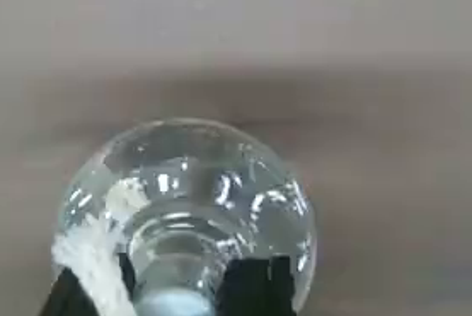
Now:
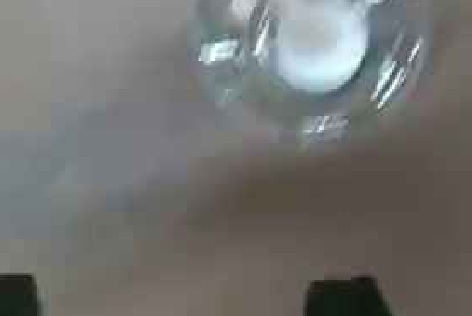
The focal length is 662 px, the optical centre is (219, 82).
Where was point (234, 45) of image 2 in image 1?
out of view
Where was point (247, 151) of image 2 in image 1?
out of view
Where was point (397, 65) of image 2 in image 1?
out of view
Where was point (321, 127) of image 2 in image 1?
out of view
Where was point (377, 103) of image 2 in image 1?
out of view
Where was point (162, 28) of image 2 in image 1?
out of view
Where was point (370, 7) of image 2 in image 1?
out of view
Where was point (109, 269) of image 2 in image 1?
out of view
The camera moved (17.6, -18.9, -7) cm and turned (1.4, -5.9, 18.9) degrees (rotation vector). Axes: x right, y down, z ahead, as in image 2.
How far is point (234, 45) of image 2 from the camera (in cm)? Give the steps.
Match in image 1: out of view, so can't triangulate
Depth ≈ 26.7 cm
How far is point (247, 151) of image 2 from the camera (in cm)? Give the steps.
Match in image 1: out of view, so can't triangulate
Depth ≈ 27.1 cm
